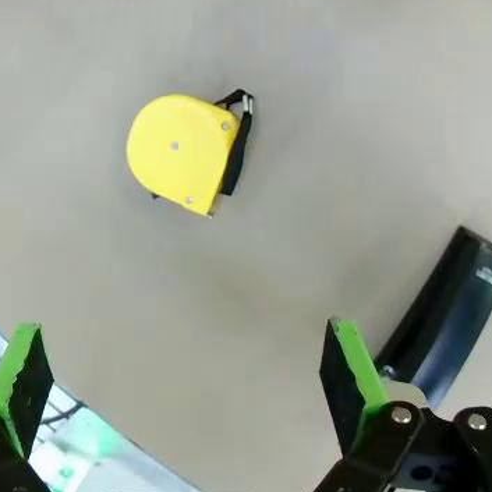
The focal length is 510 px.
Question: If the stapler located at [443, 304] were pushed sideways toward the image's middle, would it go right or left?
Answer: left

Question: Supposing the image were spun a quarter turn four times, would the stapler located at [443, 304] lie to the right or left of the tape measure located at [186, 154]?
Answer: right

